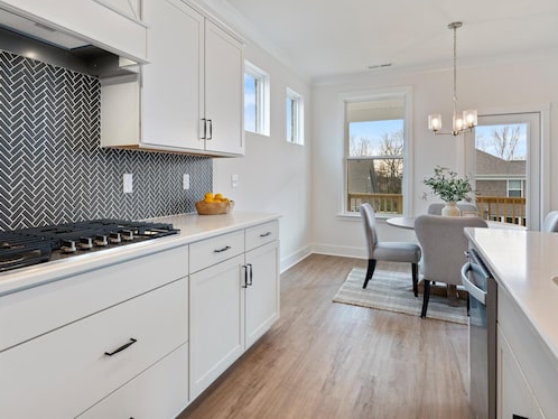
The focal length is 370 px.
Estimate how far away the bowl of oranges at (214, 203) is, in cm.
269.1
